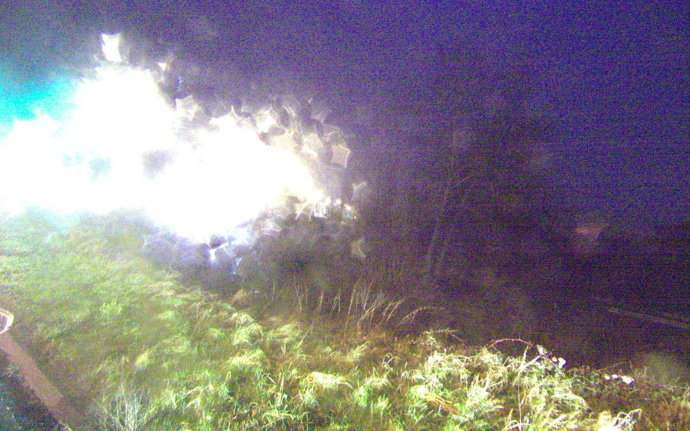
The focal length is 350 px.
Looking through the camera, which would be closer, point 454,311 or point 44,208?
point 44,208

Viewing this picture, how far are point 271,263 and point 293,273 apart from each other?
197cm

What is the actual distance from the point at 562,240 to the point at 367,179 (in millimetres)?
51111

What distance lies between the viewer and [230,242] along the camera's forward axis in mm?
26399

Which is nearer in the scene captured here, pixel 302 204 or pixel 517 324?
pixel 517 324

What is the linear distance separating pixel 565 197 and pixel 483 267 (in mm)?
10355

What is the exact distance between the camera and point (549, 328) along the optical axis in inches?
837

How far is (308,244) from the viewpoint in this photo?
33613 mm

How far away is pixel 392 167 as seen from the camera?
254 feet

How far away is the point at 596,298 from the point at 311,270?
26849mm

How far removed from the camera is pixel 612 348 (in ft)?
72.3

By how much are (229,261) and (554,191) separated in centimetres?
2041

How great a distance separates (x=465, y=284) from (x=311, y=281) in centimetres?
1104

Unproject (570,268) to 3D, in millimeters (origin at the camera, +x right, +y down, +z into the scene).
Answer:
(43616, 8204, 69174)

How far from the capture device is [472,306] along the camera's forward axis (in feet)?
72.5

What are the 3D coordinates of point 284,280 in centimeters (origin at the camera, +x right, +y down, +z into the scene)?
(-425, 366, 2444)

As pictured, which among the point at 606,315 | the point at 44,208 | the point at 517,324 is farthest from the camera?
the point at 606,315

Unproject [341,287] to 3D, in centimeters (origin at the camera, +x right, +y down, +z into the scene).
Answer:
(-37, 430, 2544)

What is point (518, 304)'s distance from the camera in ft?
84.2

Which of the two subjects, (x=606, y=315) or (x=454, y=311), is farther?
(x=606, y=315)

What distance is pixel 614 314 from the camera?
2520 centimetres

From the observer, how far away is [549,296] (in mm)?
35545

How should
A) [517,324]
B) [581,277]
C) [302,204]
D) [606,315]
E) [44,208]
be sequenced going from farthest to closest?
[581,277], [302,204], [606,315], [517,324], [44,208]
